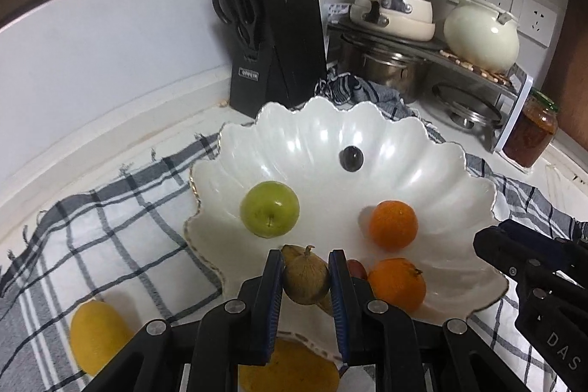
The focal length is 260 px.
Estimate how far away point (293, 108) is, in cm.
41.7
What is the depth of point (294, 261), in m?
0.110
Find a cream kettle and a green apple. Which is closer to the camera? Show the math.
Cream kettle: pixel (482, 33), depth ~ 31.7 cm
Green apple: pixel (269, 215), depth ~ 21.1 cm
Compare the depths: 21.1 < 31.7
Answer: green apple
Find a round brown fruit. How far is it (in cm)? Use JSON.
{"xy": [307, 280], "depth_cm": 10.5}
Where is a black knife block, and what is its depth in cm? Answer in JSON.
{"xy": [274, 41], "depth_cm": 30.5}
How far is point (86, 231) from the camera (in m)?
0.214
